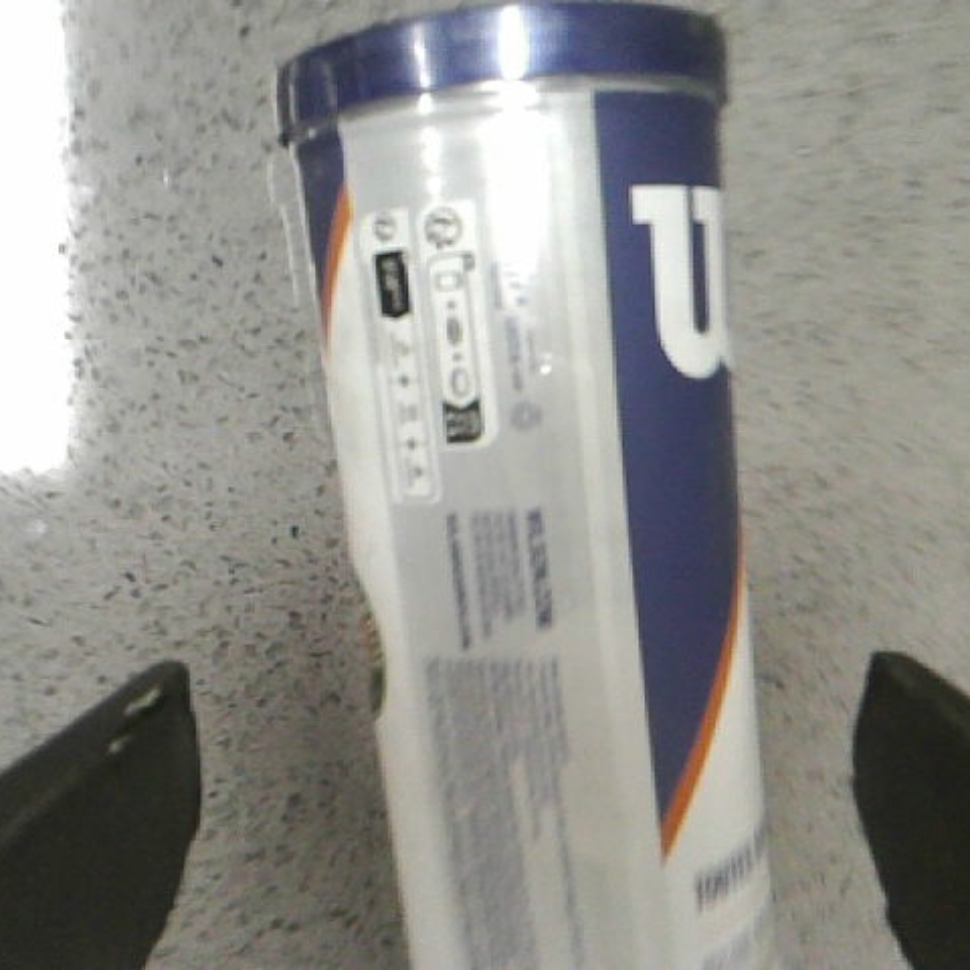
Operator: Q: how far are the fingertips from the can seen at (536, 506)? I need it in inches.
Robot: About 1.2 in
